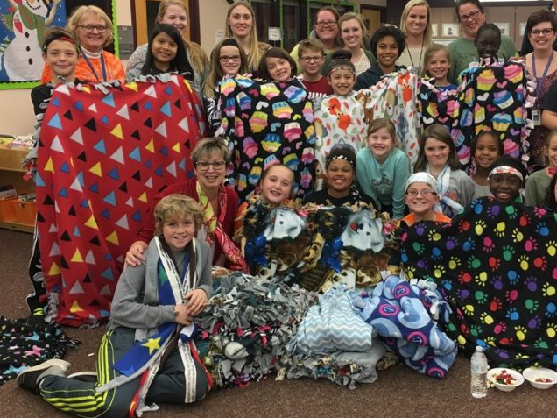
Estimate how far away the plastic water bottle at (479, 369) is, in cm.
245.3
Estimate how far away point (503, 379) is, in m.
2.500
